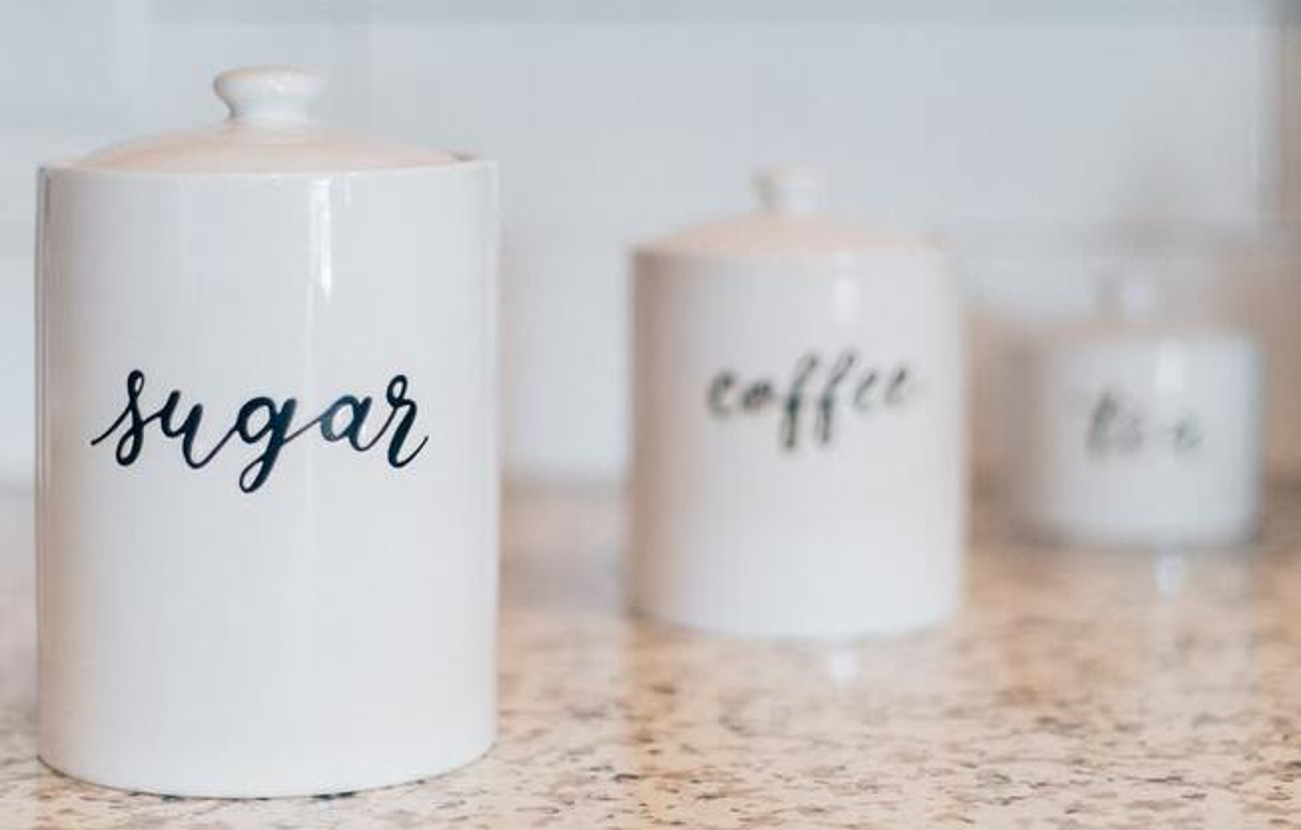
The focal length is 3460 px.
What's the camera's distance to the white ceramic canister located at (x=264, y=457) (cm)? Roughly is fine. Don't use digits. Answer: ninety centimetres
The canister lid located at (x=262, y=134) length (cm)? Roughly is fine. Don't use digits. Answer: ten centimetres
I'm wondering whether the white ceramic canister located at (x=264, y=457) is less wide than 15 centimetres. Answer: yes
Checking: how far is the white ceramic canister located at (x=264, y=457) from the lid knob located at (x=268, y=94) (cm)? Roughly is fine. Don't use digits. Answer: ten centimetres
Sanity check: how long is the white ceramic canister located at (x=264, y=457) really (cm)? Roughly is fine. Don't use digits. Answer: nineteen centimetres
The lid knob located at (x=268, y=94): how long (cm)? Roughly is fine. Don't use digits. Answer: three centimetres
